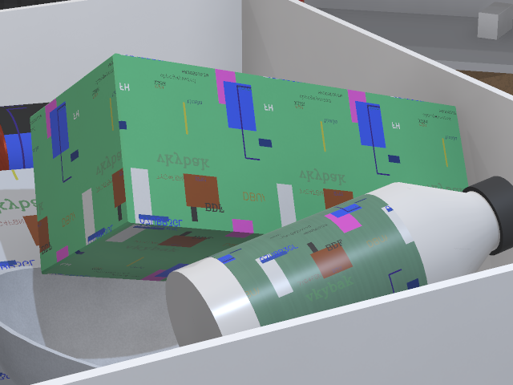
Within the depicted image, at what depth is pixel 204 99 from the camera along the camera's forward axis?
0.632m

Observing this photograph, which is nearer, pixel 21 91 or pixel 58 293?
pixel 58 293

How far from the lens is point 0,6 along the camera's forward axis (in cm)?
447.1

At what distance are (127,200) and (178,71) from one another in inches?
2.55

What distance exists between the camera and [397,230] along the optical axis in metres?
0.591

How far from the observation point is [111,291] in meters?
0.677

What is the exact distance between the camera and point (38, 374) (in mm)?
564

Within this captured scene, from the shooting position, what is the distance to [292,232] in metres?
0.591

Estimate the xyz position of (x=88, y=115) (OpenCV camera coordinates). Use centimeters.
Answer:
(-6.8, -3.1, 62.5)

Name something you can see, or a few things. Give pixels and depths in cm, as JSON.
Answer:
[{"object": "box", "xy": [214, 161], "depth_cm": 62.5}]

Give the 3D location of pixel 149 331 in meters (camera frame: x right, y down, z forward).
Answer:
(-0.047, 0.061, 0.675)

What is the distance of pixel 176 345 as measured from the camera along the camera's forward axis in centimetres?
67.2

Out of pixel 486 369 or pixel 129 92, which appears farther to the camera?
pixel 129 92

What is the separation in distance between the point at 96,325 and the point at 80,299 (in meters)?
0.013

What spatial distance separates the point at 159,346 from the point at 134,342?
1.1cm

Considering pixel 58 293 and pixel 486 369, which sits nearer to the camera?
pixel 486 369

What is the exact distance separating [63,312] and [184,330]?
8.5 cm

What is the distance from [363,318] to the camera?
0.490m
